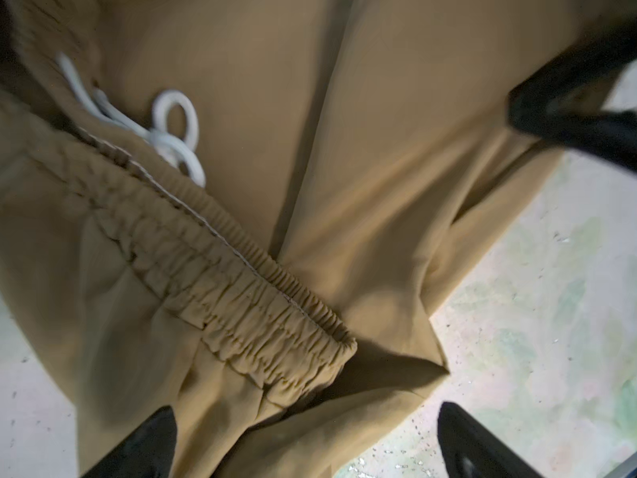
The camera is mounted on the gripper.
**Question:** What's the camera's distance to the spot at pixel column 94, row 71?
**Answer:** About 13.2 centimetres.

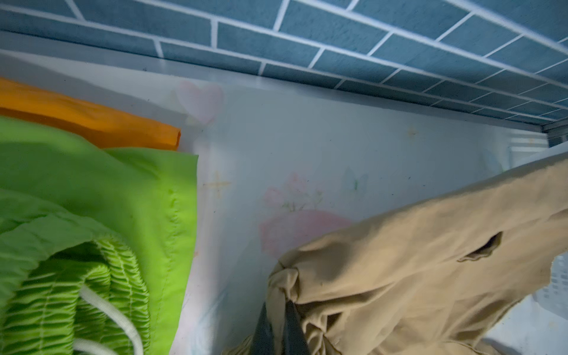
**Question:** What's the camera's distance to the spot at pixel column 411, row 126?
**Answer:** About 34.5 centimetres.

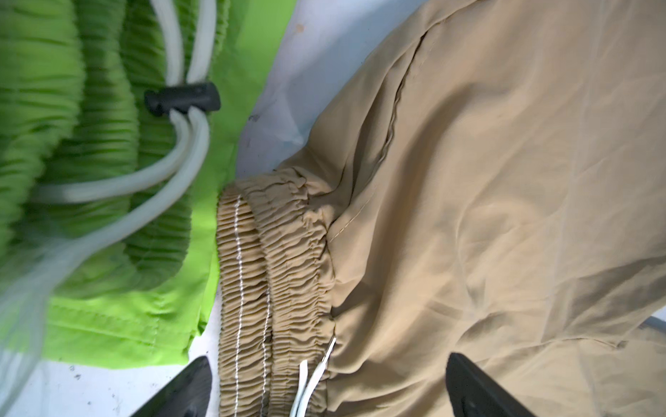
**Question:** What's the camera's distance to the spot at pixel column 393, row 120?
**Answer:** About 16.3 centimetres.

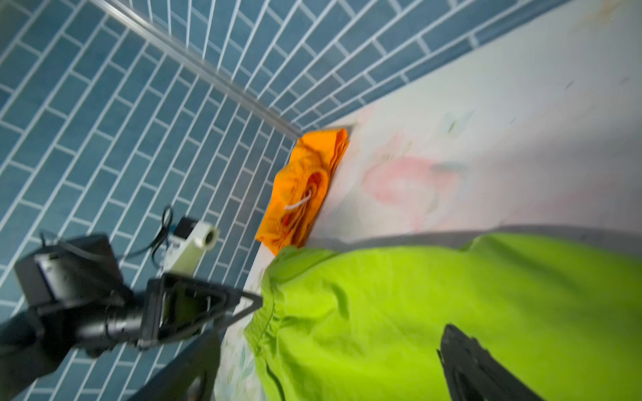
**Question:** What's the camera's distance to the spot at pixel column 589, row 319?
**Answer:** About 14.3 centimetres.

